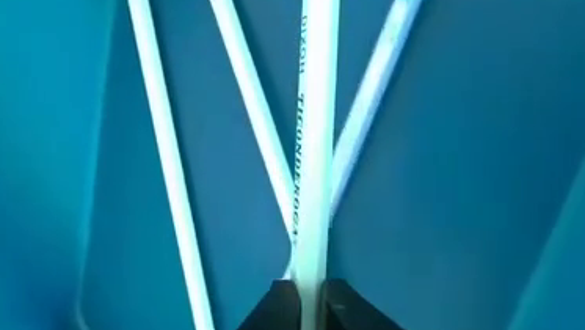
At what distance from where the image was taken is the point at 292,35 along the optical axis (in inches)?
6.81

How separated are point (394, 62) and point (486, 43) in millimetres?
26

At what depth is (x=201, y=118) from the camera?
18.9 centimetres

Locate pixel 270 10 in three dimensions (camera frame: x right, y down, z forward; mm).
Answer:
(-8, -51, 174)

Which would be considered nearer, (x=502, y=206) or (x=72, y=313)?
(x=502, y=206)

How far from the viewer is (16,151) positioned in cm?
17.6

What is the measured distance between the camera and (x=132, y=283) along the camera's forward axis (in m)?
0.210

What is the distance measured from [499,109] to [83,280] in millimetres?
181

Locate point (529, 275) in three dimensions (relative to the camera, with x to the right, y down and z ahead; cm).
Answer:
(7.1, 3.3, 15.4)

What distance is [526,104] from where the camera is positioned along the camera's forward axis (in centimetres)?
15.1

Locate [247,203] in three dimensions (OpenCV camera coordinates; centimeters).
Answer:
(-1.7, 1.4, 18.6)

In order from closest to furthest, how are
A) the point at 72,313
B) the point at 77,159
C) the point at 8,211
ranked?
1. the point at 8,211
2. the point at 77,159
3. the point at 72,313

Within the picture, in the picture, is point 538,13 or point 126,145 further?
point 126,145

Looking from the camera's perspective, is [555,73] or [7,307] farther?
[7,307]

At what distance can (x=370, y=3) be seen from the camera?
0.163 m

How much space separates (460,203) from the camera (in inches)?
6.29

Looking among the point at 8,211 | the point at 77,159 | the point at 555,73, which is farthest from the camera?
the point at 77,159

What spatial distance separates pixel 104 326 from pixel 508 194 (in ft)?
0.574

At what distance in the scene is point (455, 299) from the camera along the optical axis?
16.4cm

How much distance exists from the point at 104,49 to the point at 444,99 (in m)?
0.127

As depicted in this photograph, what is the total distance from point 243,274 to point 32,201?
0.086 m

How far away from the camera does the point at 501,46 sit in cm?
15.2

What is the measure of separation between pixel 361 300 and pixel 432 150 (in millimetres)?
81
